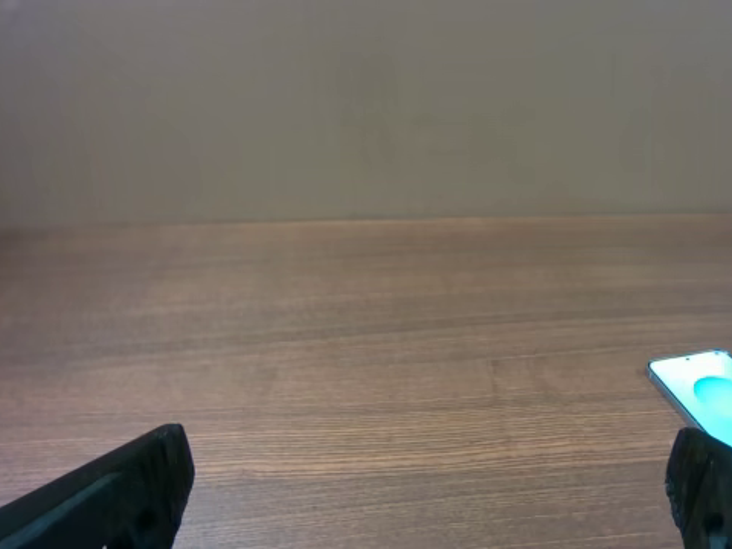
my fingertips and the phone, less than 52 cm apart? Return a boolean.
true
